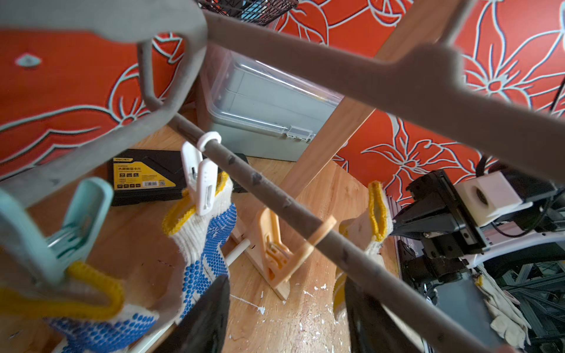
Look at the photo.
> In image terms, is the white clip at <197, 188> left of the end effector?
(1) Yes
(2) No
(1)
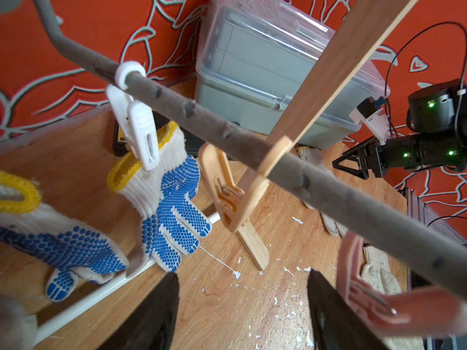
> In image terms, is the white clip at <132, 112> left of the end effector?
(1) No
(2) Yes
(2)
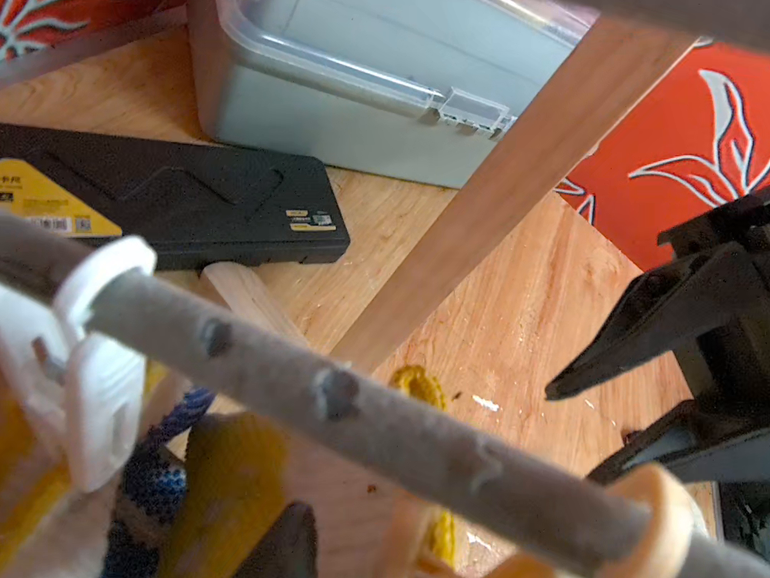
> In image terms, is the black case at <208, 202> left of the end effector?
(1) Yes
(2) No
(1)
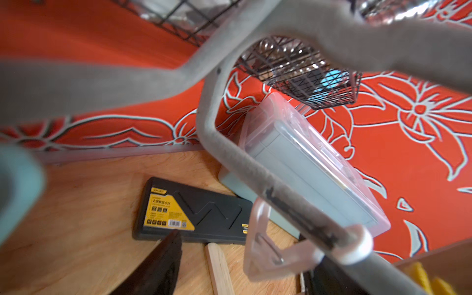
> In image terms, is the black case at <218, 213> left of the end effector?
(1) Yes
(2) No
(1)
